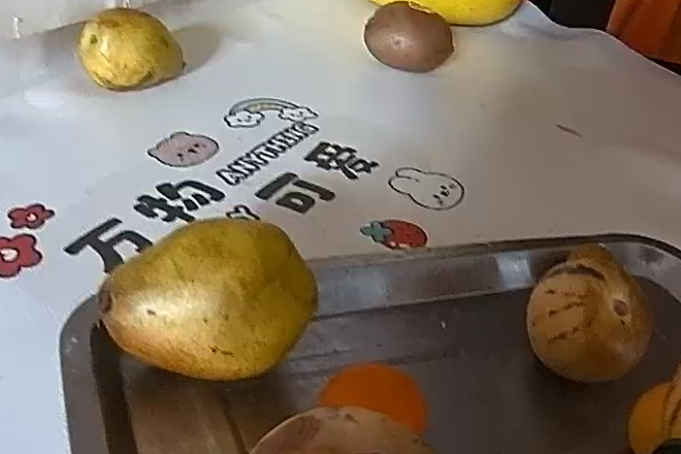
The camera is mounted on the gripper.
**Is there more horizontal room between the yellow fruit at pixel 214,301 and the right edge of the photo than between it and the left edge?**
yes

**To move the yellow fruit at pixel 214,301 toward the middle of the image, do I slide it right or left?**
right

